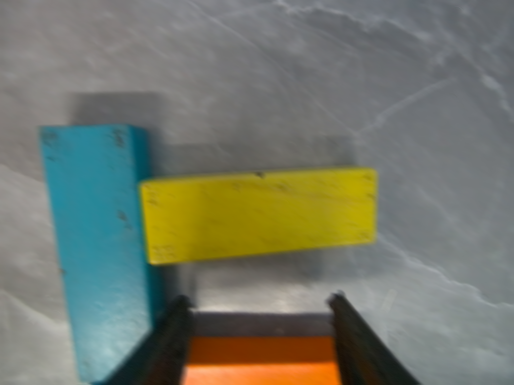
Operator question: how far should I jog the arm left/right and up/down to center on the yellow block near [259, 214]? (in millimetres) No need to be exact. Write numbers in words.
Two millimetres to the left, thirty-nine millimetres up

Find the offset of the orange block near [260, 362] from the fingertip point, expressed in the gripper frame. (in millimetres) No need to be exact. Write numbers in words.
One millimetre to the left, twenty-one millimetres down, nine millimetres back

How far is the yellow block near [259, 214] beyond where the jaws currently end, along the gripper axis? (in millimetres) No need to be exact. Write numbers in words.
Nine millimetres

